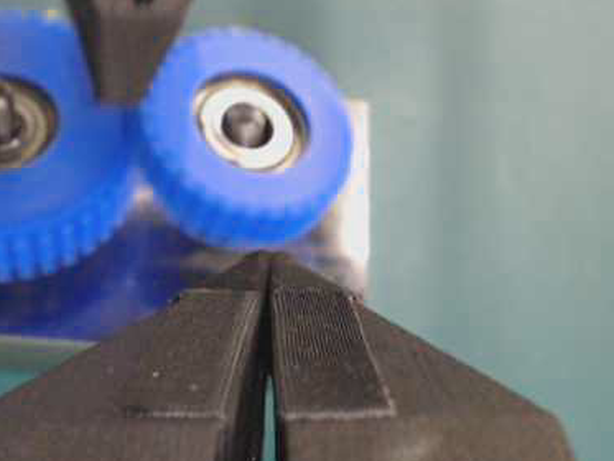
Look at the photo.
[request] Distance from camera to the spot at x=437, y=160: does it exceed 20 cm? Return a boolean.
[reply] True
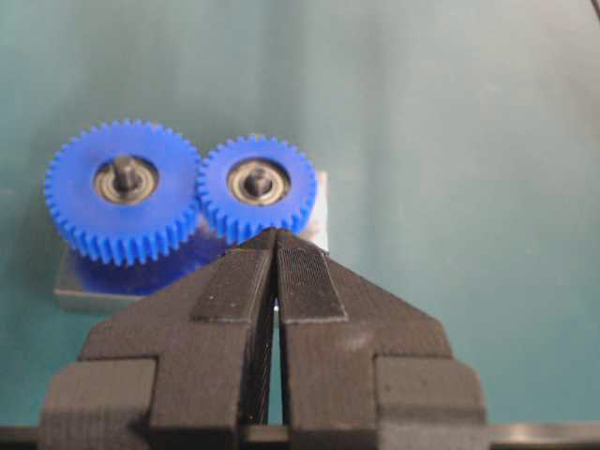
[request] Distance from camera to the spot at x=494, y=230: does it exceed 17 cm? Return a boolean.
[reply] True
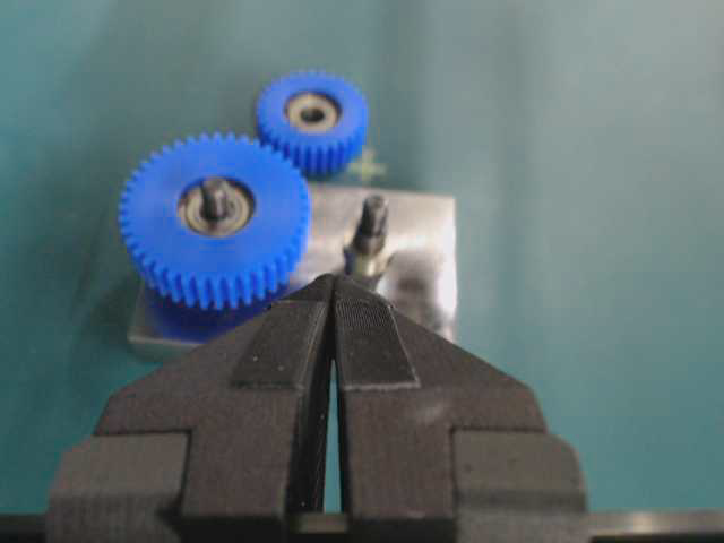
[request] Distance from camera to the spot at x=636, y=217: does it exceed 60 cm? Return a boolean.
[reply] False
